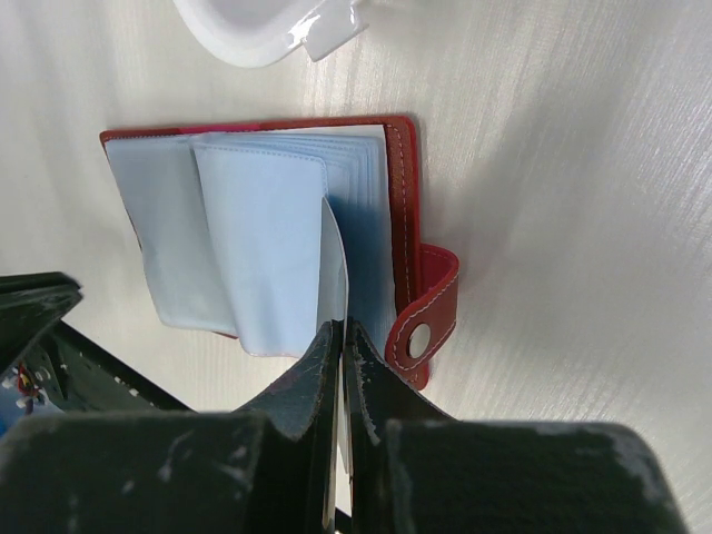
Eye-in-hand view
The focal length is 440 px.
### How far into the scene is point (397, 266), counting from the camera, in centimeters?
15.1 centimeters

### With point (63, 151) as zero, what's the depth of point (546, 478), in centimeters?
-20.2 centimeters

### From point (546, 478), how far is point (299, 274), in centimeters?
15.2 centimeters

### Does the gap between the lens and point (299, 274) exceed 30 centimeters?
no

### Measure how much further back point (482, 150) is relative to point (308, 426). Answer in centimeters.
5.9 centimeters

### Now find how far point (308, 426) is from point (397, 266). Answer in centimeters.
9.2 centimeters

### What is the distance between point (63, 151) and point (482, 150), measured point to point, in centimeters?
22.5 centimeters

